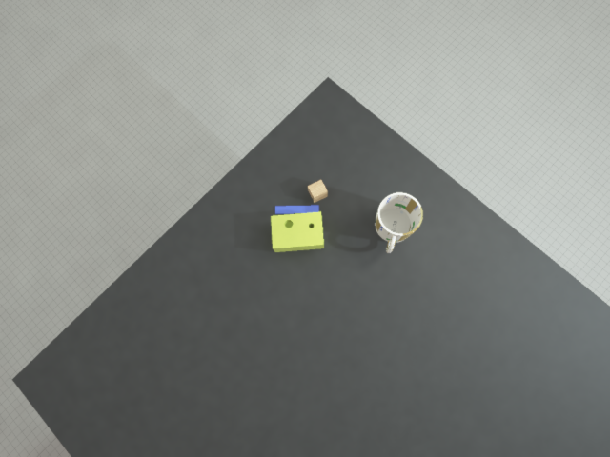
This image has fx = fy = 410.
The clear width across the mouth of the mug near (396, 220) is 8.4 cm.
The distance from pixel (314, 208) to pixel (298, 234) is 8.9 cm.
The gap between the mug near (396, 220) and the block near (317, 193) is 12.2 cm.
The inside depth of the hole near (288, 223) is 1.6 cm.
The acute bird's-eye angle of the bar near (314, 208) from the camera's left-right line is 0°.
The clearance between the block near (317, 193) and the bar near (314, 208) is 0.7 cm.
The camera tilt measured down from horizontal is 76°.
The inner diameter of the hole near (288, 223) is 1.9 cm.
